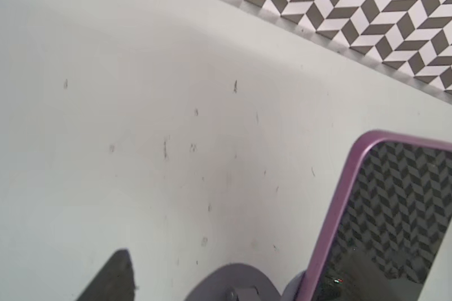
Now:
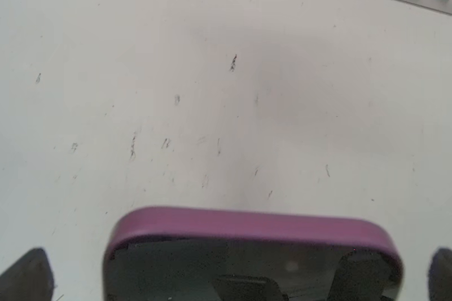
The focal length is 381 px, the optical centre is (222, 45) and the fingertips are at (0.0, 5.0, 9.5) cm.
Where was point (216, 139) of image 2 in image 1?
[232, 146]
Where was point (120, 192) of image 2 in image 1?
[158, 189]
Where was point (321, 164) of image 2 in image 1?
[309, 168]
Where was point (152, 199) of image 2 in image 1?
[188, 193]
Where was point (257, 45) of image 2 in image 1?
[252, 75]
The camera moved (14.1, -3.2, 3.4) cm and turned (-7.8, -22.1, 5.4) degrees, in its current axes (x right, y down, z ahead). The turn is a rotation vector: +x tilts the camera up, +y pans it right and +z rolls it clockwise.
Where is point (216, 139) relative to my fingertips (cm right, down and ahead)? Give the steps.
Same point in image 1: (232, 146)
Lens distortion: small
Without the rotation = (232, 146) rotated by (7.8, 22.1, -5.4) degrees = (394, 90)
Parallax in x = 394 - 216 = 178 px
Pixels from centre = 394 - 222 = 172 px
Depth = (focal length * move right - pixels from centre * move ahead) / parallax = (381 * 14.1 - 172 * 3.4) / 178 = (5372.1 - 584.8) / 178 = 4787.3 / 178 = 26.9 cm
Right of the camera ≈ -0.4 cm
Down from the camera ≈ 6.3 cm
From the fingertips = (right, down, depth) - fingertips = (-0.4, 6.3, 26.9) - (0.0, 5.0, 9.5) = (-0.4, 1.3, 17.4) cm
Would the fingertips close on that exact spot? no
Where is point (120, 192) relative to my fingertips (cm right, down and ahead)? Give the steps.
Same point in image 1: (158, 189)
Lens distortion: small
Without the rotation = (158, 189) rotated by (7.8, 22.1, -5.4) degrees = (318, 132)
Parallax in x = 318 - 120 = 198 px
Pixels from centre = 318 - 222 = 96 px
Depth = (focal length * move right - pixels from centre * move ahead) / parallax = (381 * 14.1 - 96 * 3.4) / 198 = (5372.1 - 326.4) / 198 = 5045.7 / 198 = 25.5 cm
Right of the camera ≈ -6.9 cm
Down from the camera ≈ 9.3 cm
From the fingertips = (right, down, depth) - fingertips = (-6.9, 9.3, 25.5) - (0.0, 5.0, 9.5) = (-6.9, 4.3, 16.0) cm
Would the fingertips close on that exact spot? no
